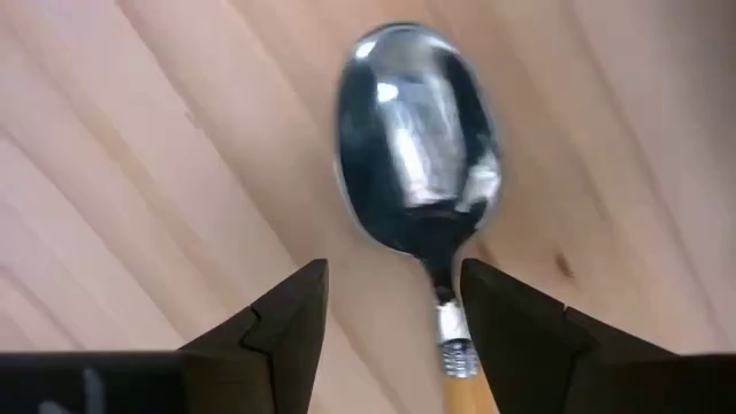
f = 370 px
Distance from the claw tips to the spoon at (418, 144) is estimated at 3.8 cm.
